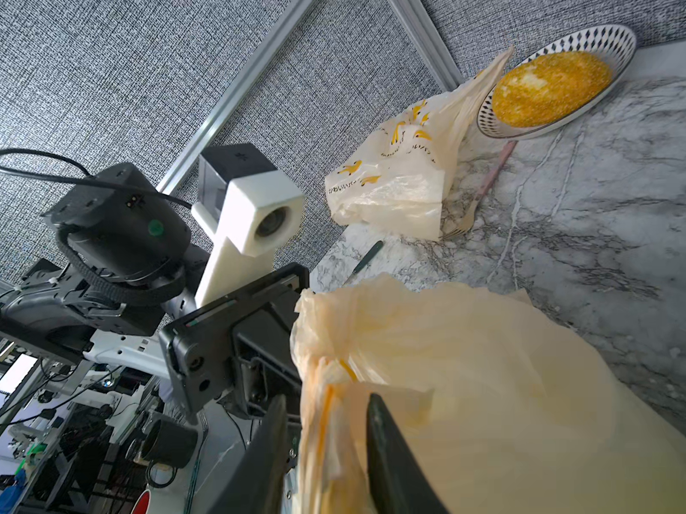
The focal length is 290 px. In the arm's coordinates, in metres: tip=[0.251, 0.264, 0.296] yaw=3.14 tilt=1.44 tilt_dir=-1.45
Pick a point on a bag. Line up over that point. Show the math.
Bag: pixel (389, 188)
Where the gripper would land: (328, 413)
Offset right in the picture: about -0.006 m, after correcting for the viewing angle (in raw pixels, the point is right of the landing spot)
Offset up in the picture: about 0.411 m
Picture right, in the arm's axes = (cos(yaw), sin(yaw)) = (cos(3.14), sin(3.14)) = (-1.000, 0.002)
Picture up, in the arm's axes = (-sin(yaw), cos(yaw)) = (-0.002, -1.000)
Move = offset right * picture right + offset up * picture up = -0.006 * (-1.000, 0.002) + 0.411 * (-0.002, -1.000) = (0.005, -0.411) m
Target = tip + move = (0.251, 0.264) + (0.005, -0.411) = (0.256, -0.147) m
Length of the move = sqrt(0.005^2 + (-0.411)^2) = 0.411 m
Lined up already (within 0.02 m)? 0.411 >= 0.02, so no
